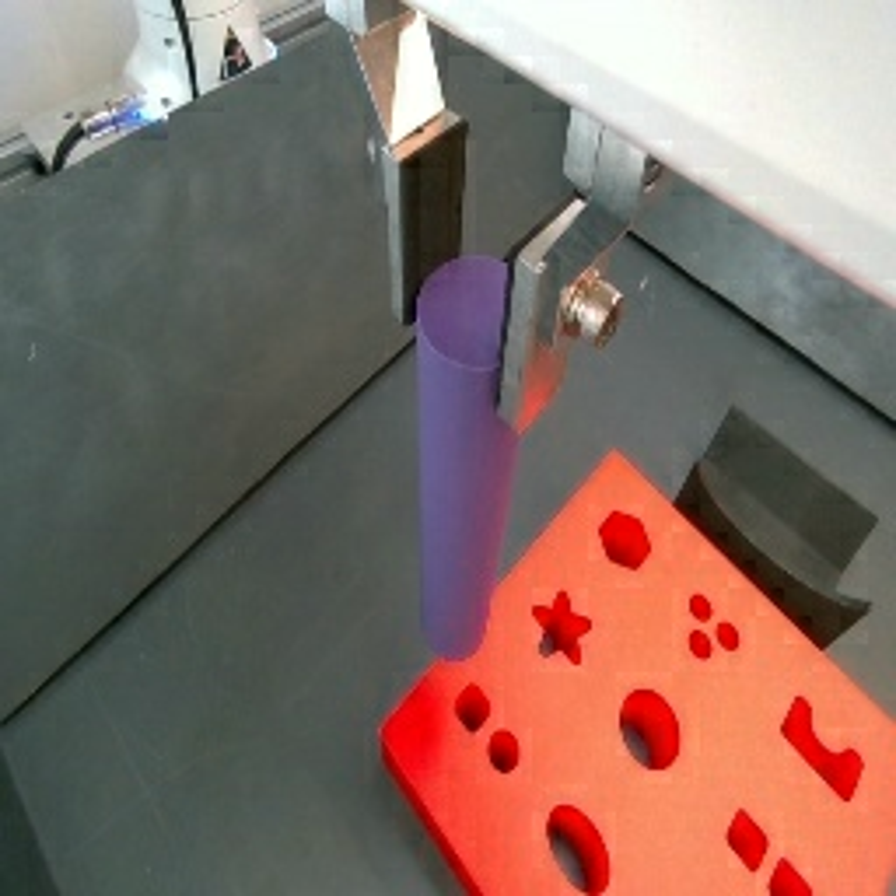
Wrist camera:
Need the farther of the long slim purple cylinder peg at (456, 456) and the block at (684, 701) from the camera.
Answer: That's the block.
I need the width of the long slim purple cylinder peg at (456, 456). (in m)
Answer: 0.031 metres or so.
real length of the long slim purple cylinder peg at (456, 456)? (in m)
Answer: It measures roughly 0.158 metres.
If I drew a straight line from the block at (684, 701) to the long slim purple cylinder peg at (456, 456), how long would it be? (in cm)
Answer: It comes to 23.3 centimetres.
